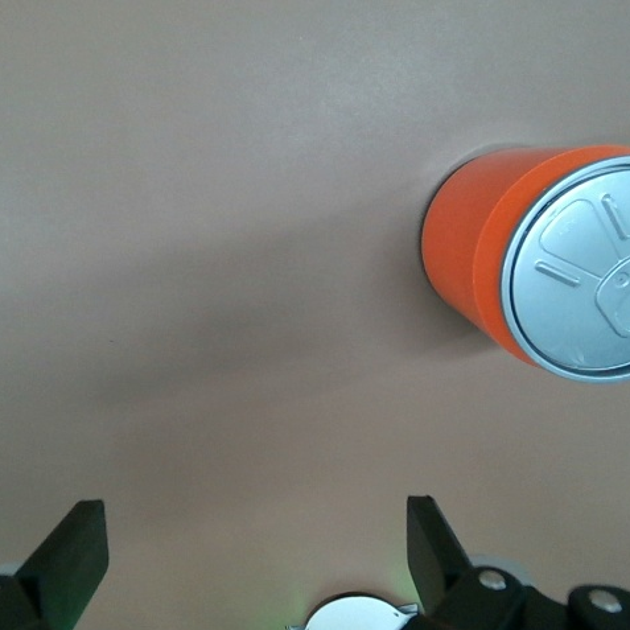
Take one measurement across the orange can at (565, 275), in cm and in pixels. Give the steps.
True size: about 16.9 cm
Edge pixels: (565, 148), (565, 377)
Size in pixels = 377 - 148 = 229 px
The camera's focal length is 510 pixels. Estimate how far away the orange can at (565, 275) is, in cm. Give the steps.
Depth = focal length * true size / size in pixels = 510 * 16.9 / 229 = 37.6 cm
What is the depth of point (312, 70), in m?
0.510
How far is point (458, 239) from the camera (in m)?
0.440
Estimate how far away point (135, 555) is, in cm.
68.3
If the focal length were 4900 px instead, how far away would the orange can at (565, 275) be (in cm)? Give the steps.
Depth = focal length * true size / size in pixels = 4900 * 16.9 / 229 = 361.6 cm
